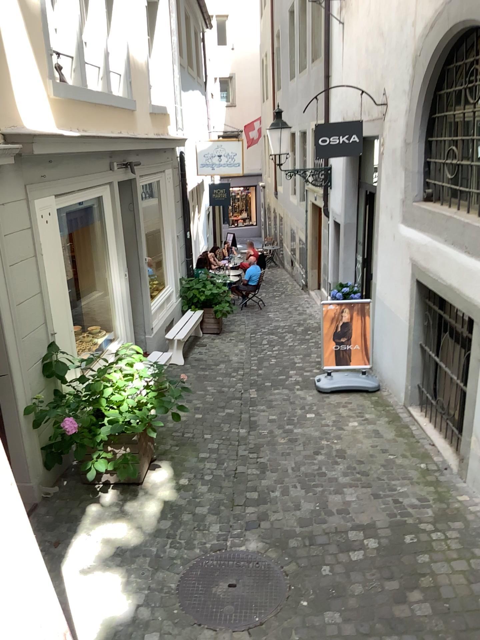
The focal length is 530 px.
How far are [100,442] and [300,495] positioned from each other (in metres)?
1.74

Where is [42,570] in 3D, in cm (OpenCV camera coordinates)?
(-88, 112, 237)

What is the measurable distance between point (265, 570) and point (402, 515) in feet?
3.76

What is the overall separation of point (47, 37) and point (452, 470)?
502 centimetres

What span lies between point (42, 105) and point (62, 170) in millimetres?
560

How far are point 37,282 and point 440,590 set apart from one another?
3604 mm

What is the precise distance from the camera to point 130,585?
11.4 feet

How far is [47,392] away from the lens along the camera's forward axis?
14.6 ft

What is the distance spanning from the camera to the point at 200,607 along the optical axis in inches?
130

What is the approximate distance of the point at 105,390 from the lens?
438 centimetres

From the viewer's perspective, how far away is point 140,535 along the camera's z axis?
3.96 meters

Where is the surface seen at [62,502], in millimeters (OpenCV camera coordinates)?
(-1432, 1480, 4277)

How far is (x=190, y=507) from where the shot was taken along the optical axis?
430cm

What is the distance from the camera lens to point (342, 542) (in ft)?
12.4

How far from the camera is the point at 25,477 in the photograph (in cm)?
420

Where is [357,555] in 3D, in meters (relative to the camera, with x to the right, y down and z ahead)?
(0.79, 1.61, 3.63)

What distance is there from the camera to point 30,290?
4.16 m
